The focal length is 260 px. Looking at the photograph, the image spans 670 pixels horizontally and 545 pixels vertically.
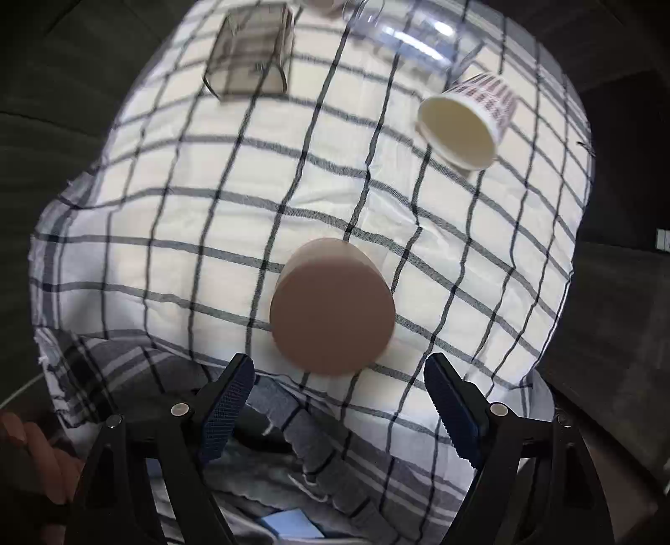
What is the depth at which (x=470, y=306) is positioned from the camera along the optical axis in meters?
0.229

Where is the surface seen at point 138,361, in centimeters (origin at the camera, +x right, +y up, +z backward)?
(-19.6, -7.2, -19.1)

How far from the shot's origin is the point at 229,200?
0.651 feet

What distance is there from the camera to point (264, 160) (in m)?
0.194

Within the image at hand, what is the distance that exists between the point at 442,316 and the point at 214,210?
0.748ft

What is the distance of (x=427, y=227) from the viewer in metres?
0.212

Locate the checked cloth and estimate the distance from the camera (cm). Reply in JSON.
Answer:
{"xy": [201, 201], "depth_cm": 19.7}

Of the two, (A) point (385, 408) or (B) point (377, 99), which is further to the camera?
(A) point (385, 408)

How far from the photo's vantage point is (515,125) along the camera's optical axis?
19.2cm

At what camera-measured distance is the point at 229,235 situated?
204 millimetres

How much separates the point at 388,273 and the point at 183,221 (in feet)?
0.626

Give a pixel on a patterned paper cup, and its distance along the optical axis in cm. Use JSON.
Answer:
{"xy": [467, 122], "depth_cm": 14.4}

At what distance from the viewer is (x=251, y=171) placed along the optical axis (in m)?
0.195

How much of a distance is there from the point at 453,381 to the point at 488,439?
3.1 centimetres

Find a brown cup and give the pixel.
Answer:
(332, 308)

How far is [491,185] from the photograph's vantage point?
0.207 metres

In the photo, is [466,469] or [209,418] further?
[466,469]

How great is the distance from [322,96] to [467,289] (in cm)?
22.4

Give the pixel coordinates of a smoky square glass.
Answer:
[251,63]

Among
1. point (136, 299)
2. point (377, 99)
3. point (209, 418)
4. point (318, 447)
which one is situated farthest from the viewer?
point (318, 447)

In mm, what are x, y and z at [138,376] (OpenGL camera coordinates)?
(-194, -86, -185)
